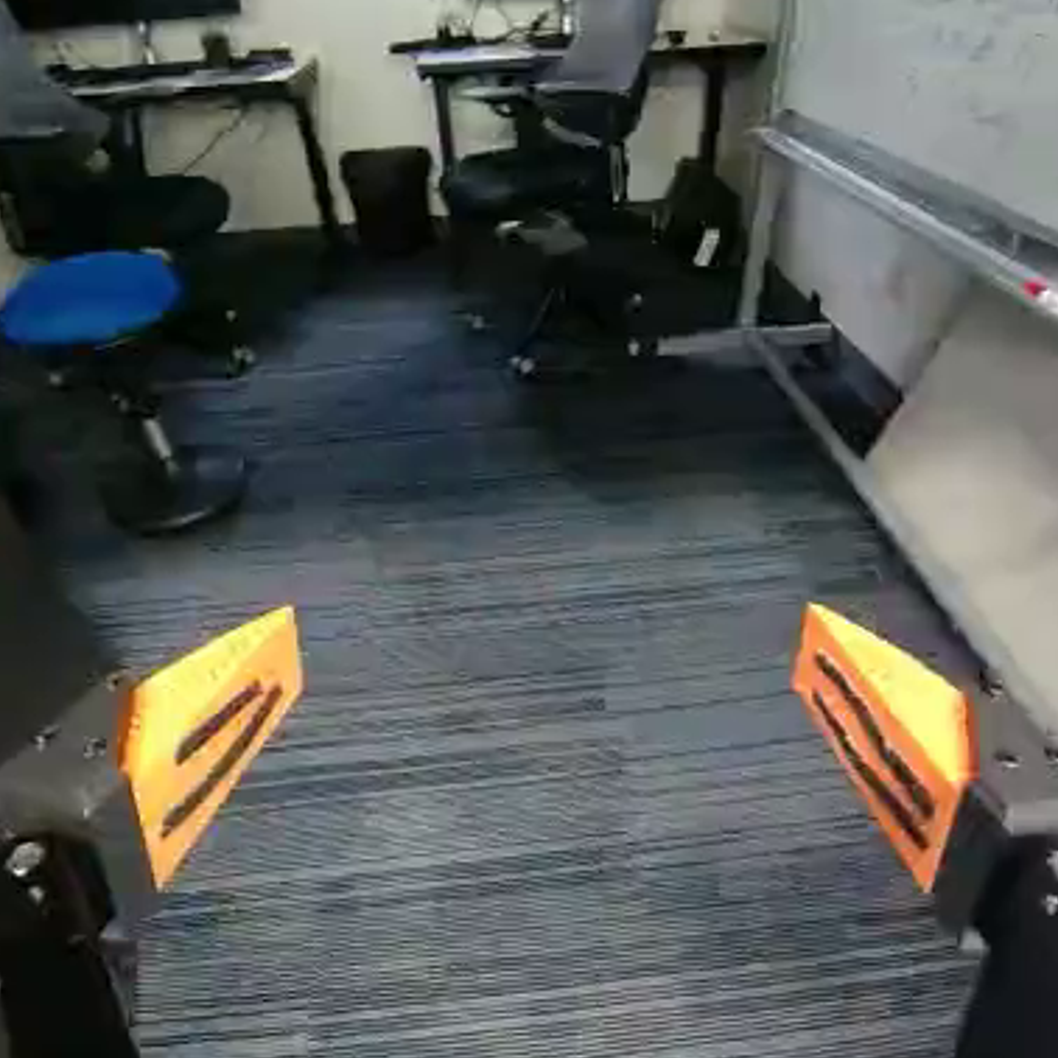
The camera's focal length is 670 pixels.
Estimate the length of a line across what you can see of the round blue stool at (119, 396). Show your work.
True size ≈ 59.4 cm
Edge pixels: (69, 259), (170, 532)
Size in the image = √((170 - 69)² + (532 - 259)²) = 291 px
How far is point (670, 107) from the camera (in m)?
2.85
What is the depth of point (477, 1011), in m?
0.81
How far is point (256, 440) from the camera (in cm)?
180.6
